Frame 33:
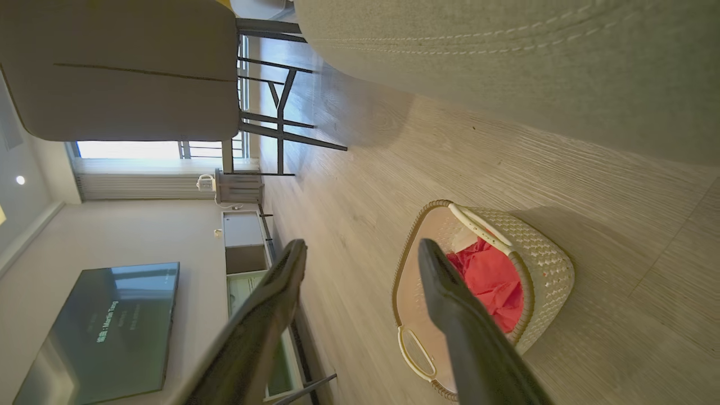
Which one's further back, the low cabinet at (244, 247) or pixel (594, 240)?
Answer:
low cabinet at (244, 247)
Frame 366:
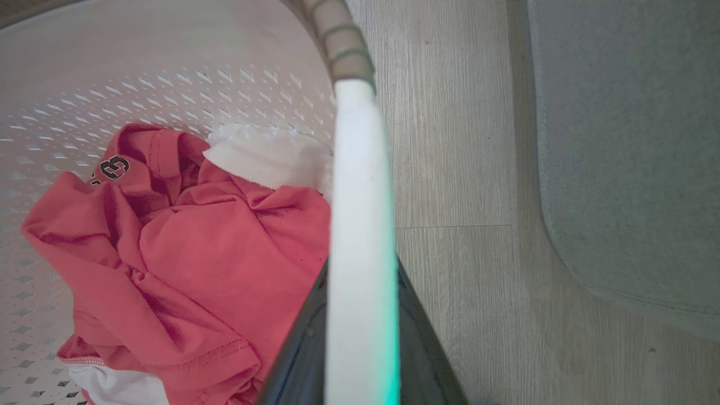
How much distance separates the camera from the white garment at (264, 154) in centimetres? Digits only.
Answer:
18
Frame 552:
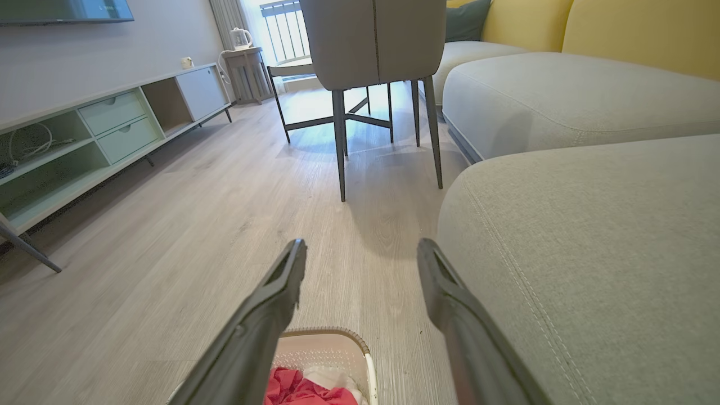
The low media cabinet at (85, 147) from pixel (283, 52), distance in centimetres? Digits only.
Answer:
226
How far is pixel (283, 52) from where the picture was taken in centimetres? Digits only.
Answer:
308
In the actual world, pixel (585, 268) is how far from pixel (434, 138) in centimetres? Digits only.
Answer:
81
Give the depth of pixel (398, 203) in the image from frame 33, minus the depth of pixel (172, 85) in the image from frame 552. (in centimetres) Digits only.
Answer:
-110
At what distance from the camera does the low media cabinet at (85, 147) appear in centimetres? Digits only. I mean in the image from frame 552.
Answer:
137
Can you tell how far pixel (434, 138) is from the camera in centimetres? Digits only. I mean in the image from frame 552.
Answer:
101
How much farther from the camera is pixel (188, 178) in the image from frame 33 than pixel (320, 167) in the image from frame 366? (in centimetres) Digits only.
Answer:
288
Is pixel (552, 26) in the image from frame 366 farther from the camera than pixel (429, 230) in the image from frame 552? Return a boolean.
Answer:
False
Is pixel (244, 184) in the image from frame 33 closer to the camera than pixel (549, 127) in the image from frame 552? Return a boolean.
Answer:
False
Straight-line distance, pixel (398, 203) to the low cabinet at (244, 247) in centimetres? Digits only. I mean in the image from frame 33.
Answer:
190
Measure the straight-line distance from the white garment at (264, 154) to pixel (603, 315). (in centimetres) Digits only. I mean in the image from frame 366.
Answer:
40
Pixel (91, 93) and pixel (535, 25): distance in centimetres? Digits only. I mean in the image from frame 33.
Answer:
97
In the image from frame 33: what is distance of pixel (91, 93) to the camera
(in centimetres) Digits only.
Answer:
69
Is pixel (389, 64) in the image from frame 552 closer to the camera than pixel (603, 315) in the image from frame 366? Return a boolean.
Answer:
False
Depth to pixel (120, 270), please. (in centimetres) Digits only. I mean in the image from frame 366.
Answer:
16
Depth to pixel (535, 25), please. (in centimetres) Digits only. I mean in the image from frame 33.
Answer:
13
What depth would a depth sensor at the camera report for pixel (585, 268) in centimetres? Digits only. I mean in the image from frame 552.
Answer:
25
